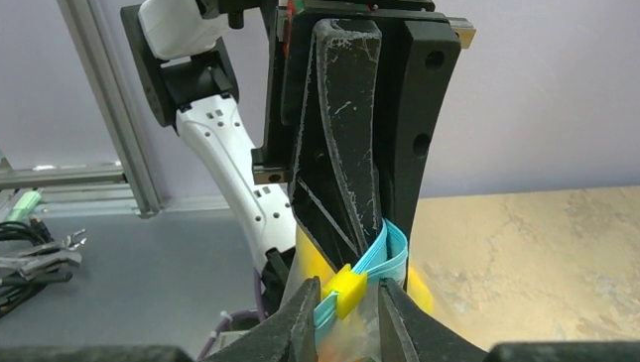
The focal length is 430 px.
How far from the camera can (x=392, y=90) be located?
0.163 m

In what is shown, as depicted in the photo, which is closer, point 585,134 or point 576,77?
point 576,77

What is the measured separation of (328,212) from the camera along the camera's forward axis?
0.628 ft

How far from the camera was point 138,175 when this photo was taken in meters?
0.688

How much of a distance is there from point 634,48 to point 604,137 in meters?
0.152

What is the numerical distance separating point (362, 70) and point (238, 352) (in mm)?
103

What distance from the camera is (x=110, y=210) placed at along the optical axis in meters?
0.735

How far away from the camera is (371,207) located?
0.167 metres

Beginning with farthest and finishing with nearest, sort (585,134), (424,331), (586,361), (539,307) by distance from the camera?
1. (585,134)
2. (539,307)
3. (424,331)
4. (586,361)

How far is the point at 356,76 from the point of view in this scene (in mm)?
151

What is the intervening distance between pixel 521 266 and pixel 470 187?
0.200 metres

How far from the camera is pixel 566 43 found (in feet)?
2.008

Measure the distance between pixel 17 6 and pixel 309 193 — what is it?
73.0 centimetres

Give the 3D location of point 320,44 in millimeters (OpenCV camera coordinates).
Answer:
(1, -44, 142)

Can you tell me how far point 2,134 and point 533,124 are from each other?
3.176 ft

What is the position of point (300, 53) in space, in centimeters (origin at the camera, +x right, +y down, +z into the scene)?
(-0.7, -4.5, 15.7)

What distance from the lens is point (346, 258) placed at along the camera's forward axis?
182 mm

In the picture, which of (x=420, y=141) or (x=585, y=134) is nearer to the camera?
(x=420, y=141)

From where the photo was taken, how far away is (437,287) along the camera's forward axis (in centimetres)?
56.6

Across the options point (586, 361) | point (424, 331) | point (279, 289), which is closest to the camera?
point (586, 361)

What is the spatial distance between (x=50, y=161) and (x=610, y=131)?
1053mm

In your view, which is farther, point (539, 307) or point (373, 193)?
point (539, 307)

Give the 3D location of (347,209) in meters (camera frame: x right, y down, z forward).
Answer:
(0.011, 0.011, 0.168)
